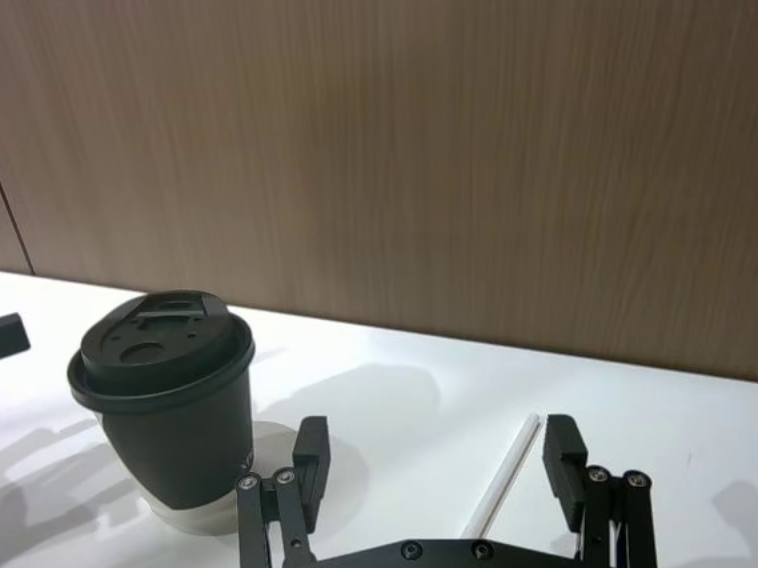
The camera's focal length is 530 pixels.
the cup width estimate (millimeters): 74
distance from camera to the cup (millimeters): 237
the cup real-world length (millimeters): 122
